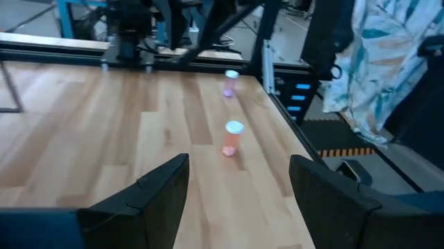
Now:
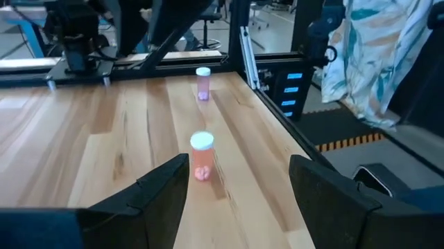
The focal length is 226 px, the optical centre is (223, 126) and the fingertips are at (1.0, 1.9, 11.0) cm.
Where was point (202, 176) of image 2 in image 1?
[228, 153]
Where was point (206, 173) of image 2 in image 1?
[232, 151]
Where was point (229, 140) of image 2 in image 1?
[248, 130]
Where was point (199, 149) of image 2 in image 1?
[232, 132]
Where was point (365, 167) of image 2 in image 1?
[346, 162]
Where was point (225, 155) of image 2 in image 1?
[244, 141]
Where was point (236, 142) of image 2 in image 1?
[253, 132]
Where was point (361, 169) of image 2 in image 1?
[343, 163]
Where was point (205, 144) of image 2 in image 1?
[237, 129]
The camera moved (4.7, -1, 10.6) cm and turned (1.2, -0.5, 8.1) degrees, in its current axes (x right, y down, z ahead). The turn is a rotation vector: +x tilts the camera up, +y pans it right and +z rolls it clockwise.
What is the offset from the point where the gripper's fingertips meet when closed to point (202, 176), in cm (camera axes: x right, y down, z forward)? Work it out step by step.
Same point in image 1: (228, 153)
Lens distortion: small
With the camera's turn undone = (228, 153) rotated by (-1.2, 0.5, -8.1) degrees = (234, 157)
Shift in x = 234 − 202 = 32 px
Pixels from centre = 234 − 223 = 11 px
Depth = (focal length × move right − pixels from centre × move ahead) ÷ shift = (226 × 4.7 − 11 × 10.6) ÷ 32 = (1062.2 − 116.6) ÷ 32 = 945.6 ÷ 32 = 29.6 cm
Right of the camera = (x − centre x) × depth ÷ focal length = (202 − 223) × 29.6 ÷ 226 = -2.8 cm
Down from the camera = (y − centre y) × depth ÷ focal length = (176 − 126) × 29.6 ÷ 226 = 6.5 cm
Offset = (right, down, depth) − fingertips = (-2.8, 6.5, 29.6) − (1.0, 1.9, 11.0) = (-3.8, 4.6, 18.6) cm
Between the fingers? no
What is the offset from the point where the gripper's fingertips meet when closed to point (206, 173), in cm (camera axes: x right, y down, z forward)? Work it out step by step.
Same point in image 1: (232, 151)
Lens distortion: small
With the camera's turn undone = (232, 151) rotated by (-1.2, 0.5, -8.1) degrees = (238, 154)
Shift in x = 238 − 206 = 32 px
Pixels from centre = 238 − 223 = 15 px
Depth = (focal length × move right − pixels from centre × move ahead) ÷ shift = (226 × 4.7 − 15 × 10.6) ÷ 32 = (1062.2 − 159) ÷ 32 = 903.2 ÷ 32 = 28.2 cm
Right of the camera = (x − centre x) × depth ÷ focal length = (206 − 223) × 28.2 ÷ 226 = -2.1 cm
Down from the camera = (y − centre y) × depth ÷ focal length = (173 − 126) × 28.2 ÷ 226 = 5.9 cm
Offset = (right, down, depth) − fingertips = (-2.1, 5.9, 28.2) − (1.0, 1.9, 11.0) = (-3.1, 4.0, 17.2) cm
Between the fingers? no
